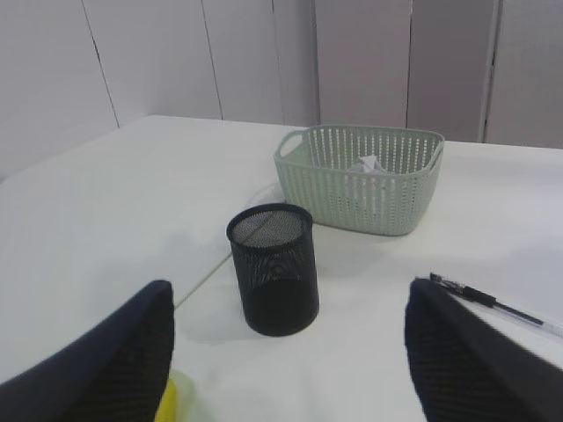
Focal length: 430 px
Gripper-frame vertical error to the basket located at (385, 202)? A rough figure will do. The up/down move of the end effector in its own frame that lines it up with the basket located at (385, 202) is 12 cm down.
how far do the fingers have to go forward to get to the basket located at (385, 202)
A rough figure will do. Around 39 cm forward.
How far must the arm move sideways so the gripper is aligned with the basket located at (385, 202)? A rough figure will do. 12 cm right to line up with the basket located at (385, 202).
